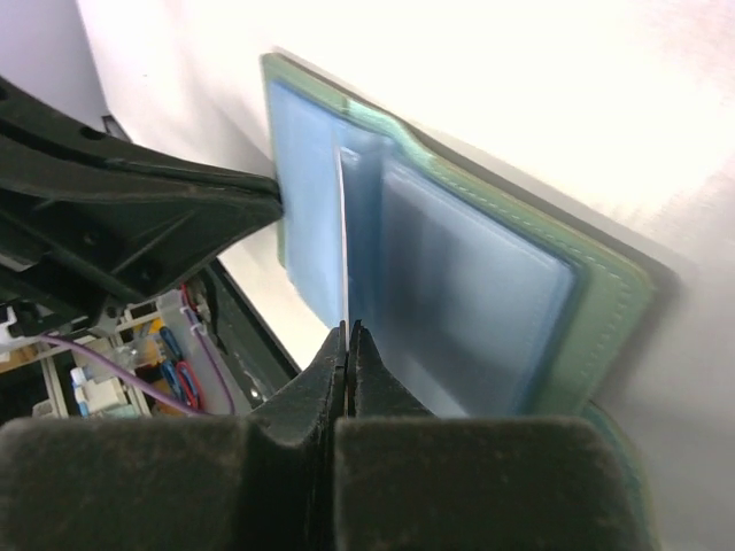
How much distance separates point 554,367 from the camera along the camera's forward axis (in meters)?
0.11

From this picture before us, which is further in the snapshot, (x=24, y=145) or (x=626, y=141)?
(x=24, y=145)

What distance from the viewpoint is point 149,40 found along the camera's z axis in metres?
0.31

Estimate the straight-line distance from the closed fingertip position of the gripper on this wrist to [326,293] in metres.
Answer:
0.05

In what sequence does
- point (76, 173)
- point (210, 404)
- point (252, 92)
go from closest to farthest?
point (76, 173), point (252, 92), point (210, 404)

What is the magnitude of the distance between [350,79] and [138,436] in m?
0.13

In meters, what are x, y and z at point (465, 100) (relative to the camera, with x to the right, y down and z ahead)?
(0.023, -0.043, 0.108)

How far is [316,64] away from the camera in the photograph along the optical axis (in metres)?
0.15

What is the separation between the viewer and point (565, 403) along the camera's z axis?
0.363ft

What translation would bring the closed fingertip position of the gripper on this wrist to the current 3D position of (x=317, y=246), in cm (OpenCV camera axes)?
(-1.6, -3.3, 3.8)

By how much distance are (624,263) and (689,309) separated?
14mm

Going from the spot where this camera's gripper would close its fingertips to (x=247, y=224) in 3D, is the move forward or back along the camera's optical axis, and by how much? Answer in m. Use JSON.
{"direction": "forward", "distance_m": 0.053}

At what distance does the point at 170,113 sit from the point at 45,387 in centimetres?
261.0

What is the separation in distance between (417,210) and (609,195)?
0.182ft

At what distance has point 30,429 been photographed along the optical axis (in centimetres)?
3.4

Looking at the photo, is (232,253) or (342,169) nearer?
(342,169)

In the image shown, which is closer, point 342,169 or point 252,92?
point 342,169

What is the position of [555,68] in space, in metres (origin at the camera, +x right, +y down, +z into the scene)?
(0.036, -0.041, 0.088)

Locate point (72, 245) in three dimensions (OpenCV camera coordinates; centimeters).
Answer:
(-12.3, -1.4, 18.4)

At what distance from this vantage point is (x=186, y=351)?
0.75 m

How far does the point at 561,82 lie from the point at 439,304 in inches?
2.73

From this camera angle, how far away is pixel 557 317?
0.10 metres

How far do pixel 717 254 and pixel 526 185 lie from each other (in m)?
0.04

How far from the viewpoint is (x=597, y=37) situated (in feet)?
0.26

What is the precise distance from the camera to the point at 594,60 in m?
0.08

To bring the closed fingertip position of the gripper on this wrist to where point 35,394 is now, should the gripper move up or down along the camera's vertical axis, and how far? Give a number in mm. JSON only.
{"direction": "down", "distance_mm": 579}

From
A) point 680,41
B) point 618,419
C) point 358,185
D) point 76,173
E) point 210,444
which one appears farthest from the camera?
point 76,173
